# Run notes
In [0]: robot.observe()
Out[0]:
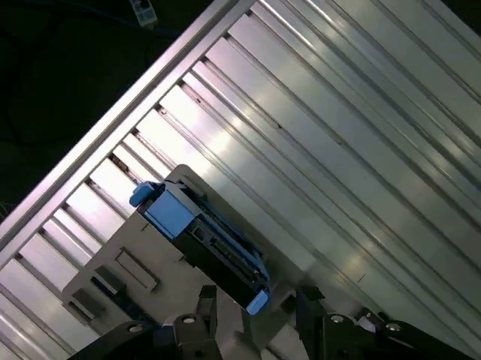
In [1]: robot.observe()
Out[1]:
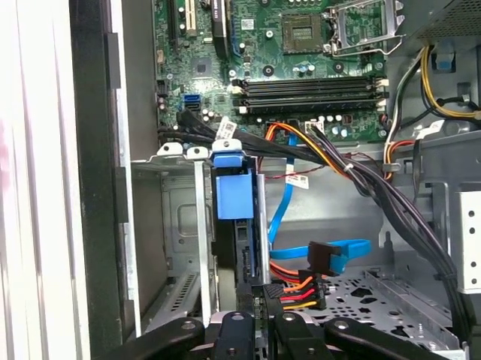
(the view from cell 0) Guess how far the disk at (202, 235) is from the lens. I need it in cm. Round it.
20 cm from the camera.
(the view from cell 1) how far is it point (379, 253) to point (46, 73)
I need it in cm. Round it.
Straight line: 43 cm.
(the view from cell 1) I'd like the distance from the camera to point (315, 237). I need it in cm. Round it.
Somewhere near 34 cm.
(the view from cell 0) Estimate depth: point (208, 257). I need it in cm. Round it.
The camera is 20 cm from point (208, 257).
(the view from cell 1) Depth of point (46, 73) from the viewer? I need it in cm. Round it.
The depth is 34 cm.
